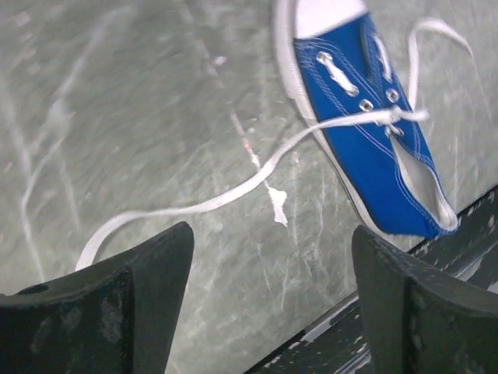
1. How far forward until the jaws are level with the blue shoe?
About 15.6 centimetres
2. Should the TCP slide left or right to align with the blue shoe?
Right
